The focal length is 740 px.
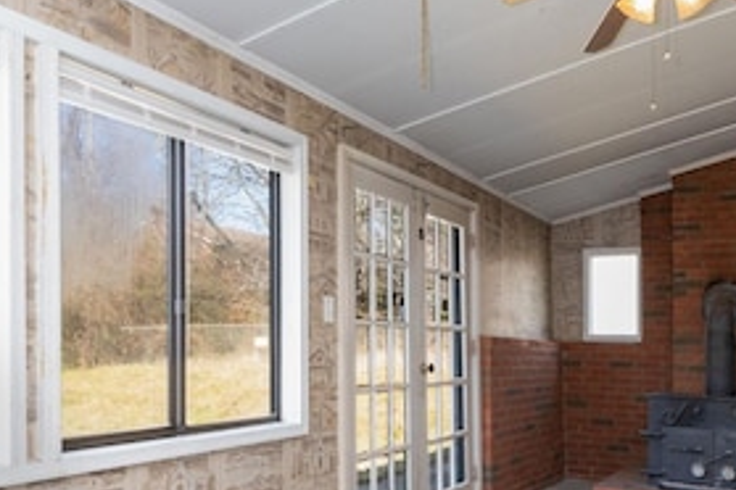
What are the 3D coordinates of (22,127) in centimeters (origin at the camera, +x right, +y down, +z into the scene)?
(-104, -33, 245)

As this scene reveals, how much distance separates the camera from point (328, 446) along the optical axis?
3.62 meters

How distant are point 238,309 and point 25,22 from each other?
1.35m

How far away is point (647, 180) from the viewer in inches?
242

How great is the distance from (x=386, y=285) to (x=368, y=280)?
0.21m

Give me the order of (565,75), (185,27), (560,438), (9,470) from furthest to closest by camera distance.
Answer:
(560,438), (565,75), (185,27), (9,470)

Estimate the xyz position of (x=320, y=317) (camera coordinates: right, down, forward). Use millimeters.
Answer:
(-218, 372, 3641)

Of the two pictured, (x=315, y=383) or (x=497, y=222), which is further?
(x=497, y=222)

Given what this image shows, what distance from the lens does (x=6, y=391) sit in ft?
7.46

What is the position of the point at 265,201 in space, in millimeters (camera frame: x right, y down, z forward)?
(-456, -175, 3543)

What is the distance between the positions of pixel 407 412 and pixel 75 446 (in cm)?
227

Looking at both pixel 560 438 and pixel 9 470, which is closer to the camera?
pixel 9 470

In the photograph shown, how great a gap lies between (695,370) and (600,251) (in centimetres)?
150

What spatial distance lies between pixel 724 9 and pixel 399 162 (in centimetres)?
185

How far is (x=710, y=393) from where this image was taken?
5.25 meters

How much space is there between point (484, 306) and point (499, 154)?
44.5 inches

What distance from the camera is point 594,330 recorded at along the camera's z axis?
260 inches

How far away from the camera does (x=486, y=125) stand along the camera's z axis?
14.4 feet

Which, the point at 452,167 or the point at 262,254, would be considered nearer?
the point at 262,254

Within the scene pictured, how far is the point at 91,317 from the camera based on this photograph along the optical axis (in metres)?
2.64

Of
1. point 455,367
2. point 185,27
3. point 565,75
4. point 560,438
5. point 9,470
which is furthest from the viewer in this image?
point 560,438

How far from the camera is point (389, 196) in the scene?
4.35m

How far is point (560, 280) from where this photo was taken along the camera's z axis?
6.79 meters
